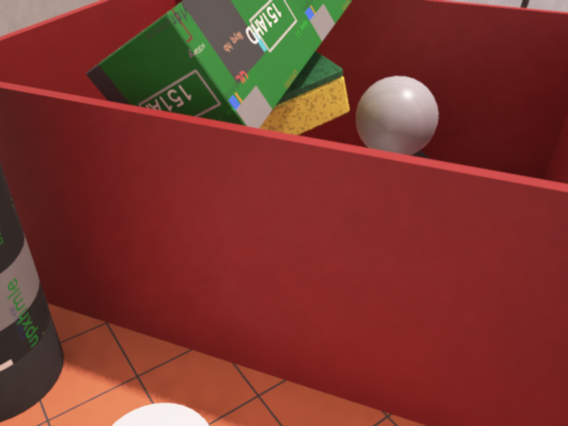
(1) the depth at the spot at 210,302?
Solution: The spot at 210,302 has a depth from the camera of 32.2 centimeters.
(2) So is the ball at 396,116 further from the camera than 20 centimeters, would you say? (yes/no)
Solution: yes
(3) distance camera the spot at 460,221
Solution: The spot at 460,221 is at a depth of 23.2 centimeters.
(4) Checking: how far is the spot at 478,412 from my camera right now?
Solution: Relative to the camera, the spot at 478,412 sits at a depth of 29.1 centimeters.
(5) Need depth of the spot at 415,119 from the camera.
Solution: From the lens, the spot at 415,119 is about 40.8 centimeters away.
